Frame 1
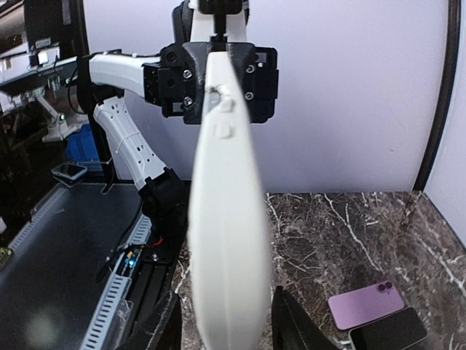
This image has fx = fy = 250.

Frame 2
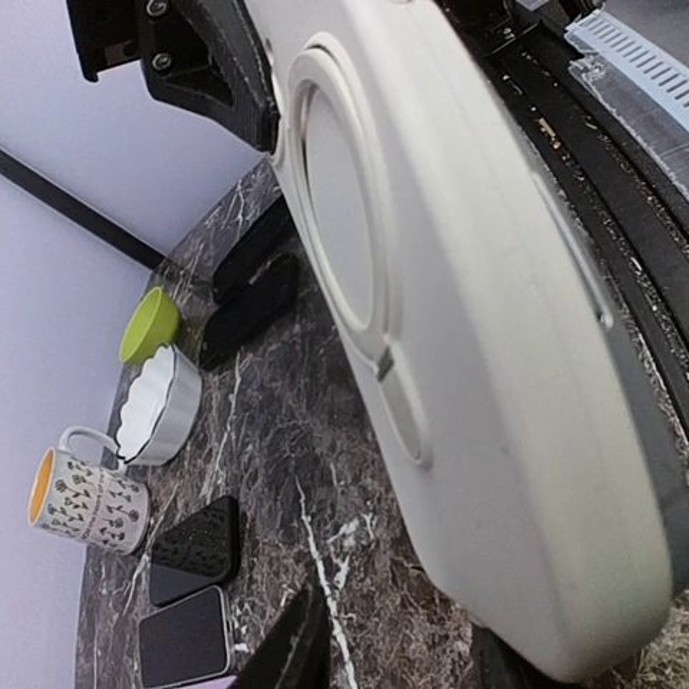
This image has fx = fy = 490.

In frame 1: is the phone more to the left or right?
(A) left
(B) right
(B)

